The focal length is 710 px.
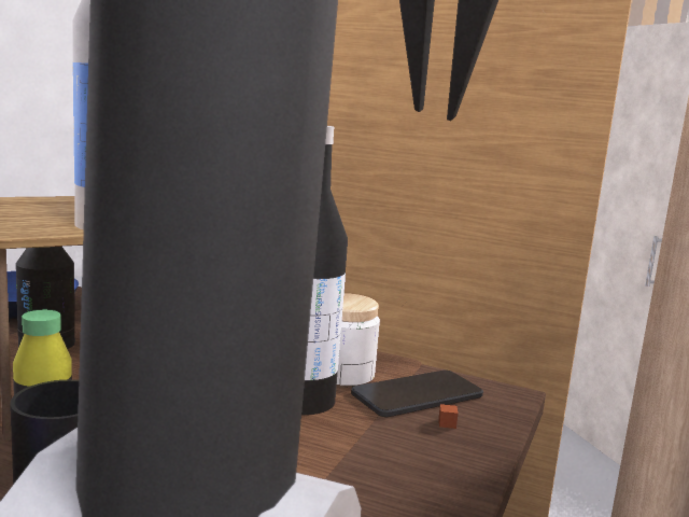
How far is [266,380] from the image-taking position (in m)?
0.24

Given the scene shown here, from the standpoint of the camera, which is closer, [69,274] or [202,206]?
[202,206]

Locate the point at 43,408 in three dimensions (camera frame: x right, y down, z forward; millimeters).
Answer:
(-242, 121, 571)

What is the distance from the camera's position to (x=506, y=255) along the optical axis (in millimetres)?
1118

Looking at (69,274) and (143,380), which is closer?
(143,380)

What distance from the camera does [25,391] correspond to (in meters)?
0.55

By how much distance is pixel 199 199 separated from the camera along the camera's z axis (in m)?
0.21

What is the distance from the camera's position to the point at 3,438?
2.157 feet

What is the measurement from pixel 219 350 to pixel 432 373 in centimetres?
67.5

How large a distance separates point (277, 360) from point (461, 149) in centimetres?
92.4

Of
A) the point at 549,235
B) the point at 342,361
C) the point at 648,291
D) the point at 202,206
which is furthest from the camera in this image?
the point at 648,291

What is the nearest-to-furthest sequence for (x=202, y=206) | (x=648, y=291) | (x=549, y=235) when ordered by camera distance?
(x=202, y=206), (x=549, y=235), (x=648, y=291)

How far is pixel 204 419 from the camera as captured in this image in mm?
228

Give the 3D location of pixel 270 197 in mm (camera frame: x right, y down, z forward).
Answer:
(-23, -19, 223)

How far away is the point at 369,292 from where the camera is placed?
1.23 metres

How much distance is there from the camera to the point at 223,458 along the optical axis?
0.23 meters

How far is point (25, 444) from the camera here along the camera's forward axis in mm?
518

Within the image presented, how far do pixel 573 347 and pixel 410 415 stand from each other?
43.5 centimetres

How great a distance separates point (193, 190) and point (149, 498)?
0.10m

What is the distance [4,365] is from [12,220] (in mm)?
138

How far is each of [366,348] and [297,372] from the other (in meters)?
0.57

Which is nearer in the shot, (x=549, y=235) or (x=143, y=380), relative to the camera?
(x=143, y=380)

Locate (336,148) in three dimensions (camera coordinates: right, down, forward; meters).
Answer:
(-0.014, -0.186, 1.200)
